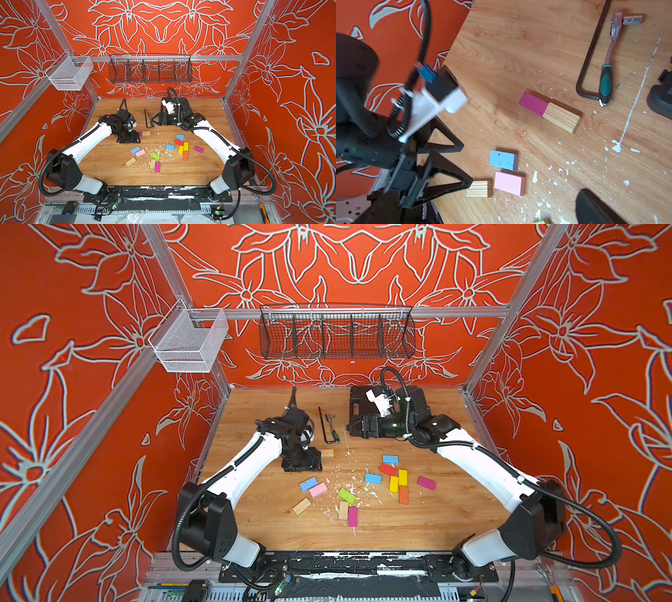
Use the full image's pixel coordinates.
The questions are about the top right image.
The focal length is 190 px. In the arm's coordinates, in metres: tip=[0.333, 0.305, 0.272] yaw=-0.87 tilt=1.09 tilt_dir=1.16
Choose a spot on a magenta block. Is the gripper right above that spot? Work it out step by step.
Magenta block: at (533, 103)
Going straight down, the gripper lands at: (604, 196)
Error right in the picture ≈ -0.086 m
Error up in the picture ≈ 0.154 m
Picture right, in the arm's axes = (cos(yaw), sin(yaw)) = (cos(-0.87), sin(-0.87)) = (0.645, -0.764)
Picture up, in the arm's axes = (-sin(yaw), cos(yaw)) = (0.764, 0.645)
Move = error right × picture right + error up × picture up = -0.086 × (0.645, -0.764) + 0.154 × (0.764, 0.645) = (0.062, 0.165) m
New position = tip + move = (0.333, 0.305) + (0.062, 0.165) = (0.395, 0.470) m
Distance to move = √(0.062² + 0.165²) = 0.176 m
Lined up (within 0.02 m)? 0.176 ≥ 0.02, so no
